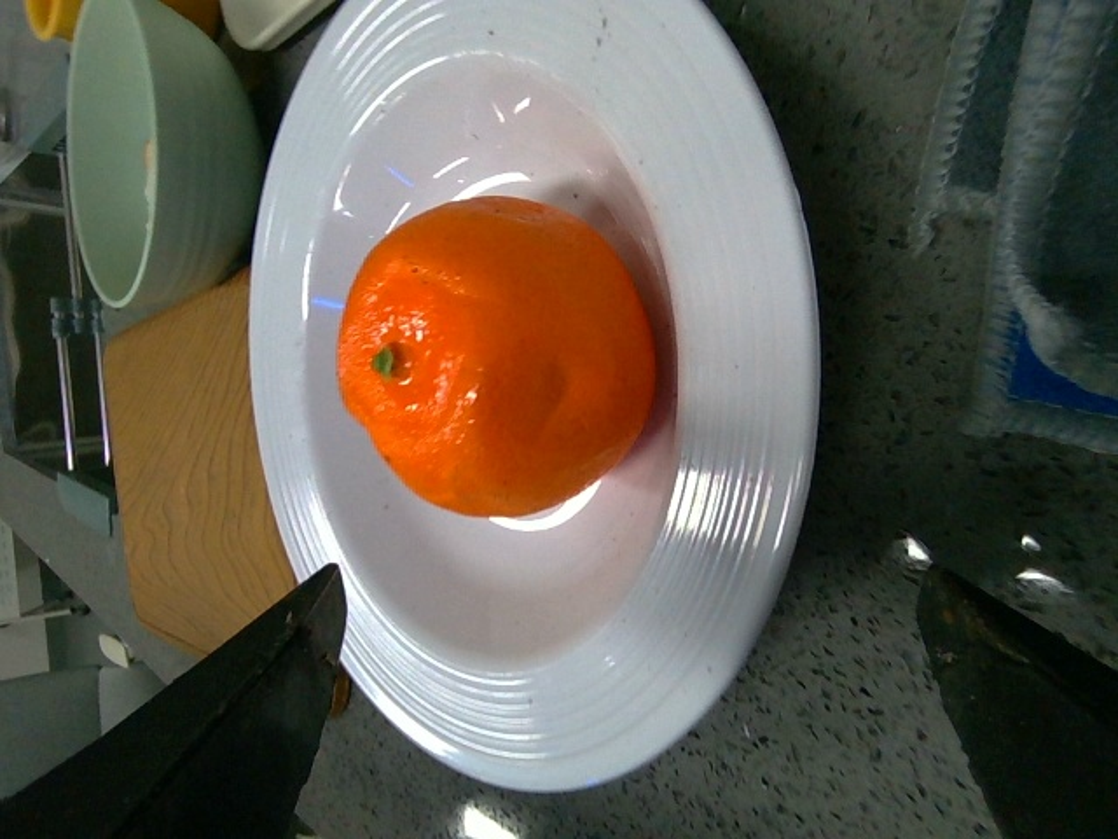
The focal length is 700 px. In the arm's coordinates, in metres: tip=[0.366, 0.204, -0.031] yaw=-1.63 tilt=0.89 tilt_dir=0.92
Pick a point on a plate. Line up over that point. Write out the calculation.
Plate: at (545, 651)
Going straight down, the gripper lands at: (747, 542)
Error right in the picture ≈ -0.059 m
Error up in the picture ≈ -0.040 m
Picture right, in the arm's axes = (cos(yaw), sin(yaw)) = (cos(-1.63), sin(-1.63)) = (-0.059, -0.998)
Picture up, in the arm's axes = (-sin(yaw), cos(yaw)) = (0.998, -0.059)
Move = error right × picture right + error up × picture up = -0.059 × (-0.059, -0.998) + (-0.040) × (0.998, -0.059) = (-0.036, 0.061) m
New position = tip + move = (0.366, 0.204) + (-0.036, 0.061) = (0.330, 0.265) m
Length of the move = √((-0.036)² + 0.061²) = 0.071 m
Lined up before the move (within 0.02 m)? 0.071 ≥ 0.02, so no
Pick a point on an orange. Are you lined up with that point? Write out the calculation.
Orange: at (498, 359)
Going straight down, the gripper lands at: (747, 542)
Error right in the picture ≈ -0.039 m
Error up in the picture ≈ 0.033 m
Picture right, in the arm's axes = (cos(yaw), sin(yaw)) = (cos(-1.63), sin(-1.63)) = (-0.059, -0.998)
Picture up, in the arm's axes = (-sin(yaw), cos(yaw)) = (0.998, -0.059)
Move = error right × picture right + error up × picture up = -0.039 × (-0.059, -0.998) + 0.033 × (0.998, -0.059) = (0.035, 0.037) m
New position = tip + move = (0.366, 0.204) + (0.035, 0.037) = (0.401, 0.241) m
Length of the move = √(0.035² + 0.037²) = 0.051 m
Lined up (within 0.02 m)? 0.051 ≥ 0.02, so no
